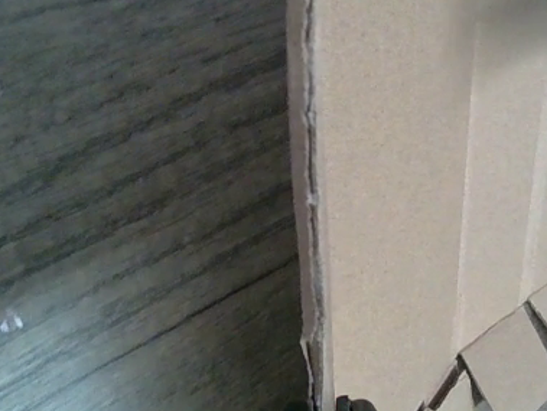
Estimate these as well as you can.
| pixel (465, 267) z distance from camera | 0.198 m. |
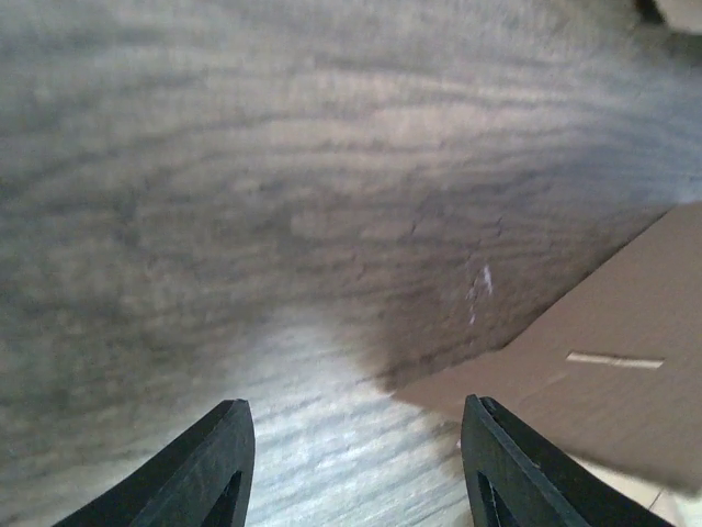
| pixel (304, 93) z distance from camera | 0.132 m. |
